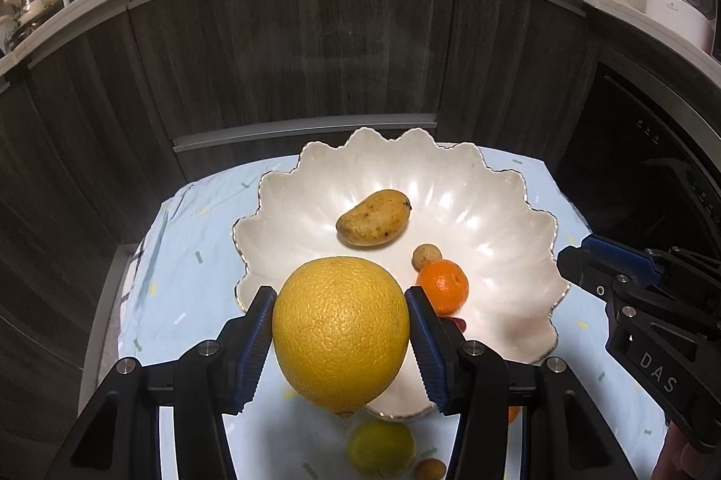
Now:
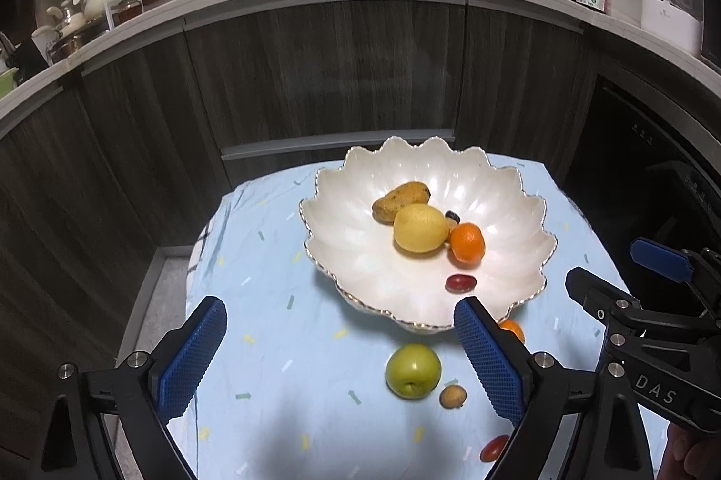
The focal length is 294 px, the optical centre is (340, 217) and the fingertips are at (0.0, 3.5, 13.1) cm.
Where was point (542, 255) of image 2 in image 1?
[553, 293]
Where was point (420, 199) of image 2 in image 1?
[400, 218]
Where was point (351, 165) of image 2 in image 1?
[307, 167]
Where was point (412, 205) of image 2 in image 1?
[390, 227]
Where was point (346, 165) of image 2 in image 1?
[300, 167]
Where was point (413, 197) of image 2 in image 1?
[392, 216]
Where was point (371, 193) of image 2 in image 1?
[334, 201]
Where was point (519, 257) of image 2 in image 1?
[521, 289]
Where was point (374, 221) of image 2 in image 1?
[339, 242]
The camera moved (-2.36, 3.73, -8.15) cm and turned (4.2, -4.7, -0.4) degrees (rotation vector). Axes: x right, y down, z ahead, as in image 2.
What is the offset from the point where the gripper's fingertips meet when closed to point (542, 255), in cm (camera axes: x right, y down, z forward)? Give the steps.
Match in image 1: (553, 293)
Lens distortion: too large to triangulate
Depth by eye ≈ 25.0 cm
Right of the camera ≈ 21.0 cm
Down from the camera ≈ 3.8 cm
From the fingertips = (right, down, depth) - fingertips = (21.0, 3.8, 25.0) - (0.0, 3.5, 13.1) = (21.0, 0.3, 11.9) cm
Between the fingers? no
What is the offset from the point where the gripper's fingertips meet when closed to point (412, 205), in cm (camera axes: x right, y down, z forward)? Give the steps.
Match in image 1: (390, 227)
Lens distortion: small
Without the rotation = (390, 227) rotated by (-4.2, 4.7, 0.4) degrees = (415, 249)
Parallax in y = 249 - 205 = 44 px
Pixels from centre = 249 - 217 = 32 px
Depth = (focal length × move down - pixels from centre × move ahead) / parallax = (294 × 3.73 - 32 × (-8.15)) / 44 = (1096.62 - (-260.8)) / 44 = 1357.42 / 44 = 30.9 cm
Right of the camera ≈ 7.8 cm
Down from the camera ≈ -1.3 cm
From the fingertips = (right, down, depth) - fingertips = (7.8, -1.3, 30.9) - (0.0, 3.5, 13.1) = (7.8, -4.8, 17.8) cm
Between the fingers? no
